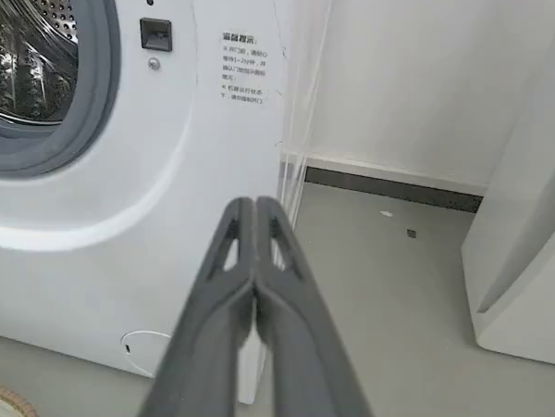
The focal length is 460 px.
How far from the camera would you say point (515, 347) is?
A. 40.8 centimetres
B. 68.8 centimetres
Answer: B
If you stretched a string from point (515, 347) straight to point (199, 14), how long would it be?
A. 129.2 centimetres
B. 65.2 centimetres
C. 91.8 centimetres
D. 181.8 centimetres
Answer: B
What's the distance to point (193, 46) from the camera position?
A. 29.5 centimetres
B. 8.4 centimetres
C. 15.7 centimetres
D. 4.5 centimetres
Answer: A
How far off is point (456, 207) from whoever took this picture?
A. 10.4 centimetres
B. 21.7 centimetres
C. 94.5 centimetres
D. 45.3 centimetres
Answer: C
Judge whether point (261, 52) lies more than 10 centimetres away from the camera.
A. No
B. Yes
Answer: B
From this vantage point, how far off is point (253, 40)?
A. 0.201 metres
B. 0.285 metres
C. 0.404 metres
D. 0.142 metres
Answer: B
